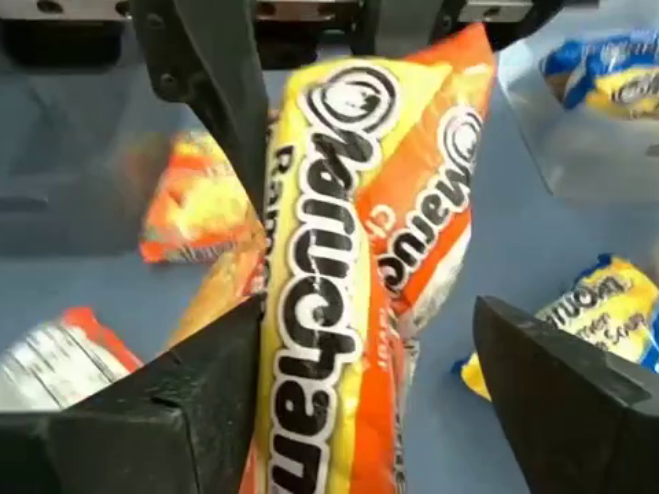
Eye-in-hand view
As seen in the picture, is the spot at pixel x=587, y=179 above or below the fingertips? above
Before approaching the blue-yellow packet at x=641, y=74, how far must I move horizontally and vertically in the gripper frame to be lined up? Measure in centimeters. right: 15.1 centimeters, up: 5.7 centimeters
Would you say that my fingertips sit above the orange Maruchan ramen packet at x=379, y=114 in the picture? no
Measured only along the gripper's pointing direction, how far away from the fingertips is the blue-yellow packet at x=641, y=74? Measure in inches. 6.5 inches
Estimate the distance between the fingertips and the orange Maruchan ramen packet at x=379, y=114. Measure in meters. 0.048 meters
